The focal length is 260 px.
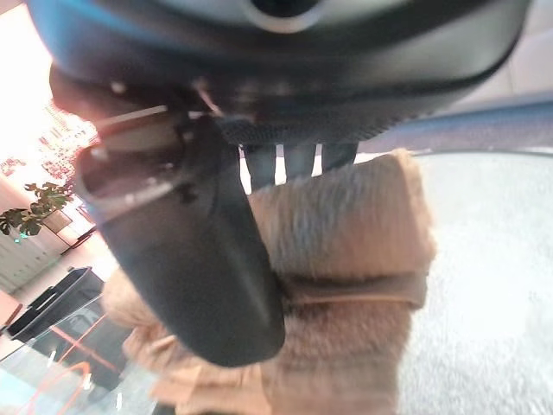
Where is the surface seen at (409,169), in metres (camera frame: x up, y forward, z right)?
(0.014, 0.076, 0.039)

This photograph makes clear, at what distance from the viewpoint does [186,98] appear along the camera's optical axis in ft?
0.168

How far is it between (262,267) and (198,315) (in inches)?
0.85

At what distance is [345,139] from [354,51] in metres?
0.028

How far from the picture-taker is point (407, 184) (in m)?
0.076

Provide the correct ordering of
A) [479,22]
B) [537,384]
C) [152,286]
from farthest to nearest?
[537,384]
[152,286]
[479,22]

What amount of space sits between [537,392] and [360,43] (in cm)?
22.8

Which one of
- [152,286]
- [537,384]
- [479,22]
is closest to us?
[479,22]

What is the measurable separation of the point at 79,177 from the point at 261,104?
0.040 metres

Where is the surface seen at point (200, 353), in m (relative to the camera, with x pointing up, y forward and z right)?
(-0.040, 0.076, -0.022)

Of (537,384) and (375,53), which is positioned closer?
(375,53)

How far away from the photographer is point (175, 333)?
0.234 feet

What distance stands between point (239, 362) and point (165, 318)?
2.9 centimetres

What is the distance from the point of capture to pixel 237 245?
2.66 inches

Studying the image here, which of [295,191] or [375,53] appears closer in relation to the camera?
[375,53]

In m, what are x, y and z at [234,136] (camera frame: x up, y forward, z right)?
(0.020, 0.066, -0.010)

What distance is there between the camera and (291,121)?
62 mm

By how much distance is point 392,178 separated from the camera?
75 mm

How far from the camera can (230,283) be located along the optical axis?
7.0cm

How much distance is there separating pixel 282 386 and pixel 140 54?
10.2cm

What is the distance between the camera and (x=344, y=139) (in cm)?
7.0

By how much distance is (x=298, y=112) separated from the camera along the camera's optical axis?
5.8 centimetres
